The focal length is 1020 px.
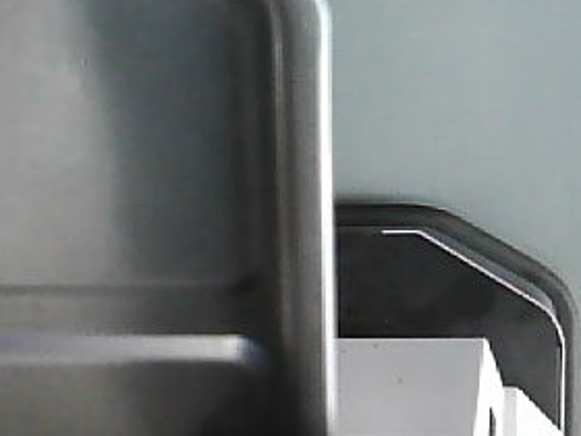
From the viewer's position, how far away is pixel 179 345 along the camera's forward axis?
11.1 centimetres

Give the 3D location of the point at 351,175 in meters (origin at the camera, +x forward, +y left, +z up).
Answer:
(1.119, -0.067, 0.047)

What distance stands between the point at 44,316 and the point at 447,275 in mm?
971

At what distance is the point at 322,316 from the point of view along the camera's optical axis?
4.60 inches

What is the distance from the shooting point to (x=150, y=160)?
0.373 feet

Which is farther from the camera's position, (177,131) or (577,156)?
(577,156)

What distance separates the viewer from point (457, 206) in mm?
1002

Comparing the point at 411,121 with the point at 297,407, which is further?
the point at 411,121

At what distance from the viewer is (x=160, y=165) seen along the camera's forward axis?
0.11 meters

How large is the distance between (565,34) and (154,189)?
2.796ft

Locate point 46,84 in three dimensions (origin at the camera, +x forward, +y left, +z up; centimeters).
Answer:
(11.3, 2.7, 1.5)

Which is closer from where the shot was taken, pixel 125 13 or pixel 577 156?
pixel 125 13

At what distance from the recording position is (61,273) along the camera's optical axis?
0.11m

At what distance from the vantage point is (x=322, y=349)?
117mm

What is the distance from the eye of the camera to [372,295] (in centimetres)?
107.2

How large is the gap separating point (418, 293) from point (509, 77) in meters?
0.26

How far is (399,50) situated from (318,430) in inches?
34.85

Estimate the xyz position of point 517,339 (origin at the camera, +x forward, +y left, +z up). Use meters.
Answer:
(1.046, -0.233, -0.125)

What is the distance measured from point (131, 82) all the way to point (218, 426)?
39 millimetres

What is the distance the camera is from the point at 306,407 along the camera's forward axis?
0.378ft
